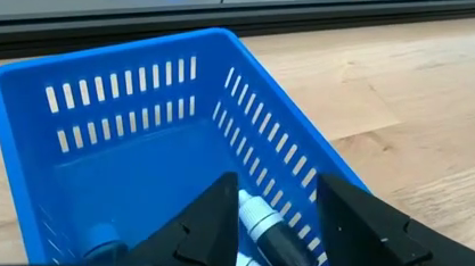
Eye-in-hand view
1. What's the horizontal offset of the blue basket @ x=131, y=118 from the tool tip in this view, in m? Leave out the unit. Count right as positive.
-0.073
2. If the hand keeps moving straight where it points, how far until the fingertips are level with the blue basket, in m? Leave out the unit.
0.100
